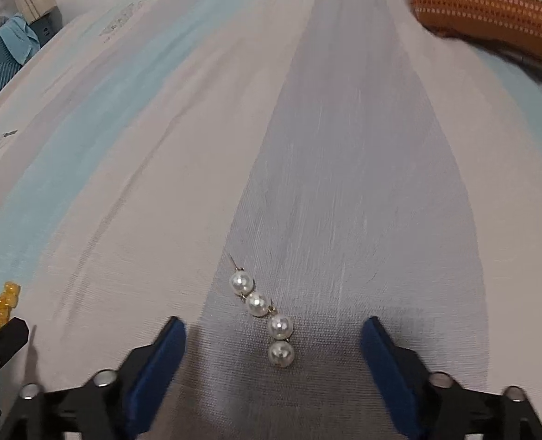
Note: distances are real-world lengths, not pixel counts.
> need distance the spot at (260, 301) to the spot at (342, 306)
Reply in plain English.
About 0.039 m.
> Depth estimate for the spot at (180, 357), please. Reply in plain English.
Approximately 0.103 m.
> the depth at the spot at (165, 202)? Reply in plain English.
The spot at (165, 202) sits about 0.179 m away.
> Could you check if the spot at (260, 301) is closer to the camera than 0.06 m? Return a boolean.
False
